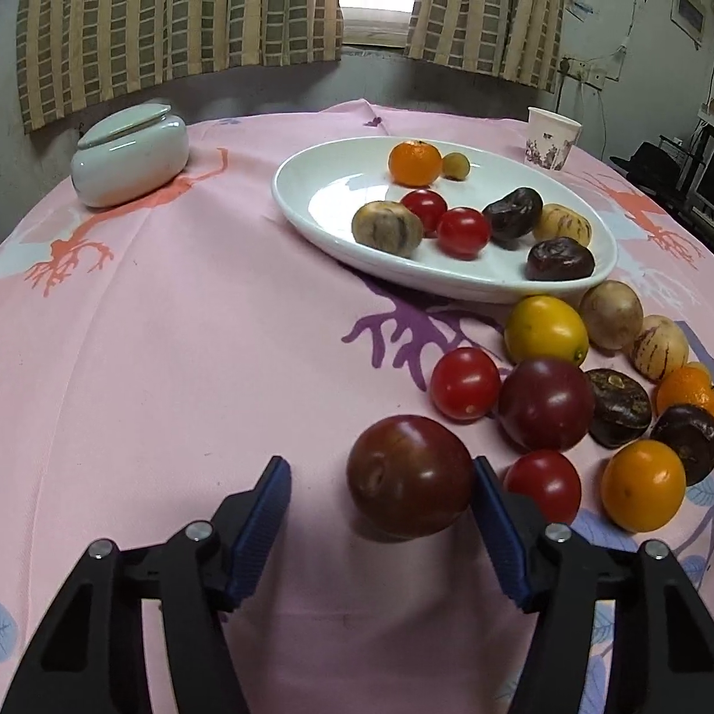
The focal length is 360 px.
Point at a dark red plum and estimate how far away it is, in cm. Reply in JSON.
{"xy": [410, 475], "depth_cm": 9.5}
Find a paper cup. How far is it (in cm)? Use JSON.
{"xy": [552, 136], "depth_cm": 33.3}
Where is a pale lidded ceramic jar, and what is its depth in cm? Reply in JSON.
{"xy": [129, 155], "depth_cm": 22.9}
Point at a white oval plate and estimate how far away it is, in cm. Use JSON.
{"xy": [331, 186], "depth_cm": 25.8}
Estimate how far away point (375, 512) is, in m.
0.097
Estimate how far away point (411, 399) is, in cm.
15.2
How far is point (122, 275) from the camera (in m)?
0.184
